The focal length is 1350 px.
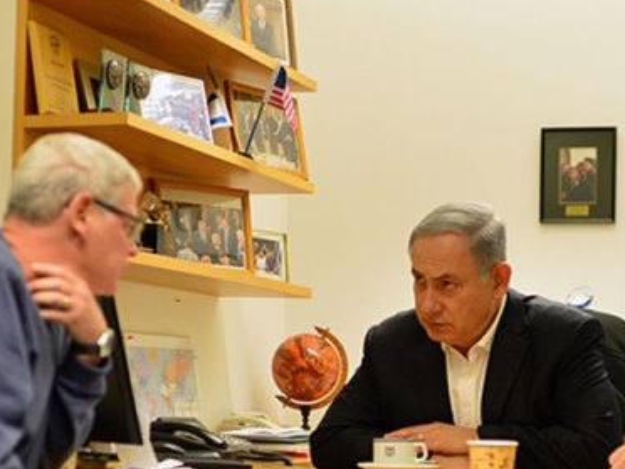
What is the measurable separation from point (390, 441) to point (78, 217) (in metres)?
1.02

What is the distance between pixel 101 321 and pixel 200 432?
41.3 inches

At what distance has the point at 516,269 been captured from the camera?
5.15 meters

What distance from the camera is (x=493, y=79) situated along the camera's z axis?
17.2 ft

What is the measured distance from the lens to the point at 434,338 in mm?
3320

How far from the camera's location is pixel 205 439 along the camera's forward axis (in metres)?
3.29

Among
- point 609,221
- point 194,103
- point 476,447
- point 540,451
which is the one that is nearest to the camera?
point 476,447

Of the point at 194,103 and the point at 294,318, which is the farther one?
the point at 294,318

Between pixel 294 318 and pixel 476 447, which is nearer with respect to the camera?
pixel 476 447

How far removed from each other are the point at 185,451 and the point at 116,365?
614 millimetres

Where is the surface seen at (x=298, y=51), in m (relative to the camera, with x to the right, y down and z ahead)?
(-0.06, -0.74, 5.44)

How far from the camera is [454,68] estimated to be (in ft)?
17.3

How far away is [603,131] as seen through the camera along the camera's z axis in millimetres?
5094

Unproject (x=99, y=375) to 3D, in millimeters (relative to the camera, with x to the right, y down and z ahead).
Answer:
(-369, 245, 2328)

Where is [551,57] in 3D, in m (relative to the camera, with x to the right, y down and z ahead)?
(0.92, -0.68, 5.20)

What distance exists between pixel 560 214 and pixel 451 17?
885 millimetres

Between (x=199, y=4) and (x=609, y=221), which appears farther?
(x=609, y=221)

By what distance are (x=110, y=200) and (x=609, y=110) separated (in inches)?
126

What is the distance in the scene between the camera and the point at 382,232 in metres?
5.29

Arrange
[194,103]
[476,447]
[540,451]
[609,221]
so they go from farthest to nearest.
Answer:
[609,221] > [194,103] > [540,451] > [476,447]

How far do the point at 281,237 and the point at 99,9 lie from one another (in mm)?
1672

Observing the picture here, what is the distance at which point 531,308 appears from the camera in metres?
3.36

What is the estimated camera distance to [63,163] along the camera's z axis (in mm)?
2295
